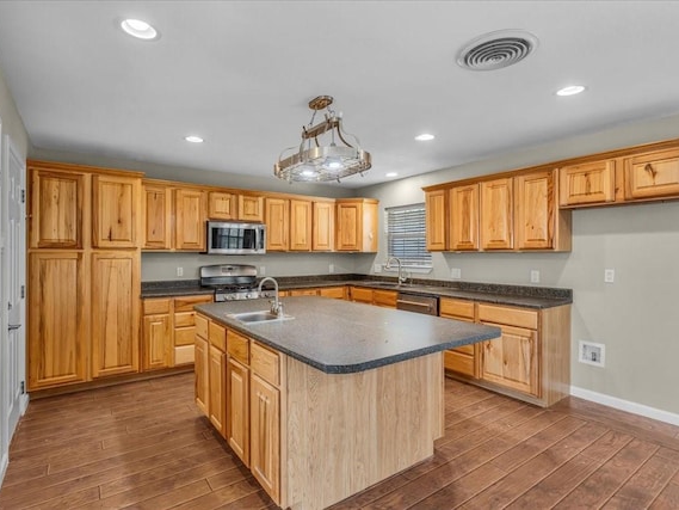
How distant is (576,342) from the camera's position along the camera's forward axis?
3761mm

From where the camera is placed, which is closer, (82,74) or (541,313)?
(82,74)

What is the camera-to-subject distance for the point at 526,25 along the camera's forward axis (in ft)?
6.22

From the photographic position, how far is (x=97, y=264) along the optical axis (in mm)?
3815

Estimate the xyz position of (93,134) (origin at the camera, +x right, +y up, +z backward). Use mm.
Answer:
(-2304, 1127, -3507)

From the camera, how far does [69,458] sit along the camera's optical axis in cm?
252

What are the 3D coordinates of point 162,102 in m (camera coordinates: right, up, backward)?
(-1.30, 1.12, -2.78)

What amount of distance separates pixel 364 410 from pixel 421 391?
0.50m

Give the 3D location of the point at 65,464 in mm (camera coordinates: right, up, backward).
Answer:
(-1802, -1371, -2450)

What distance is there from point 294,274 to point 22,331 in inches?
134

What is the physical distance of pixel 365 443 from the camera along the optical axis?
7.20ft

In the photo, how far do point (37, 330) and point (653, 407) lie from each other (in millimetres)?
5467

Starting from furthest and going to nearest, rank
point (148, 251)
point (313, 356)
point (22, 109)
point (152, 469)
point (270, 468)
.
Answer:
point (148, 251) → point (22, 109) → point (152, 469) → point (270, 468) → point (313, 356)

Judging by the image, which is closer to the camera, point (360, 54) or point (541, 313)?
point (360, 54)

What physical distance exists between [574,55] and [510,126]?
48.3 inches

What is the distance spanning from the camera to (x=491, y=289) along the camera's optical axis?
4.47 m

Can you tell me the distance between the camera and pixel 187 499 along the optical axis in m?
2.12

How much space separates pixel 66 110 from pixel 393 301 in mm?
3889

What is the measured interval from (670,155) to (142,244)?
16.3 feet

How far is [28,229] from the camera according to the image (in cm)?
343

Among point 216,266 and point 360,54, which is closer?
point 360,54

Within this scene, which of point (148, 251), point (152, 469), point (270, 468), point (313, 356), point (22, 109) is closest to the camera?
point (313, 356)

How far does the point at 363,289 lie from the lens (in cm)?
546
